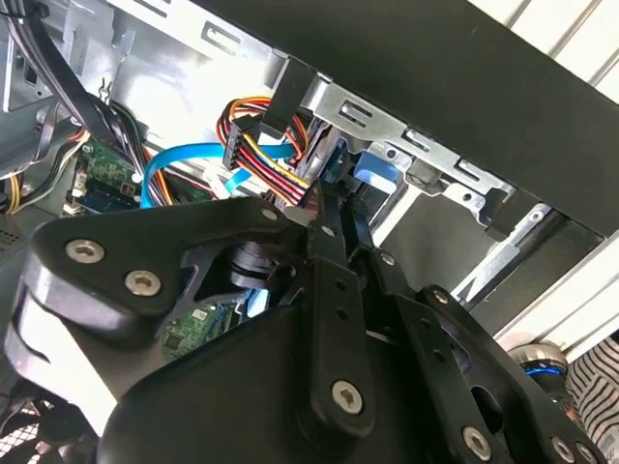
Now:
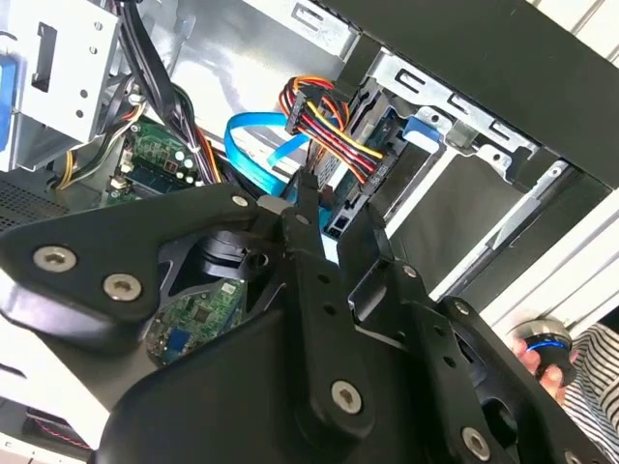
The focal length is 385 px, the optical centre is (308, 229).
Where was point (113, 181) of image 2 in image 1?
[65, 206]
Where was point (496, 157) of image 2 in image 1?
[467, 196]
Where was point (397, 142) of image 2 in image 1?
[350, 180]
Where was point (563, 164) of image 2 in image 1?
[545, 208]
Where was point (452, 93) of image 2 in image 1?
[406, 126]
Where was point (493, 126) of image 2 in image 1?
[459, 164]
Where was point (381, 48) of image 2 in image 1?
[317, 74]
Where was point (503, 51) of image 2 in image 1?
[465, 78]
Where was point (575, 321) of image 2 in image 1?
[573, 344]
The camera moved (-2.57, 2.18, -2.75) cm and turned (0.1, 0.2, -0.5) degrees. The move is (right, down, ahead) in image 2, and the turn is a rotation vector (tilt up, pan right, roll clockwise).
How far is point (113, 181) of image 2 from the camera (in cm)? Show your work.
In image 1: (65, 206)
Lens distortion: small
With the camera's turn undone = (65, 206) rotated by (-0.1, -0.2, 0.5) degrees = (63, 204)
Shift in x = 63 - 113 = -50 px
Pixels from centre = 63 - 308 = -245 px
Depth = (focal length * move right - pixels from centre * move ahead) / shift = (385 * (-2.57) - (-245) * (-2.75)) / (-50) = (-989.45 - 673.75) / (-50) = -1663.2 / (-50) = 33.3 cm
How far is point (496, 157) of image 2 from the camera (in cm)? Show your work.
In image 1: (467, 196)
Lens distortion: small
With the camera's turn undone = (467, 196) rotated by (-0.1, -0.2, 0.5) degrees = (466, 198)
Shift in y = 198 - 157 = 41 px
Pixels from centre = 198 - 229 = -31 px
Depth = (focal length * move down - pixels from centre * move ahead) / shift = (385 * 2.18 - (-31) * (-2.75)) / 41 = (839.3 - 85.25) / 41 = 754.05 / 41 = 18.4 cm
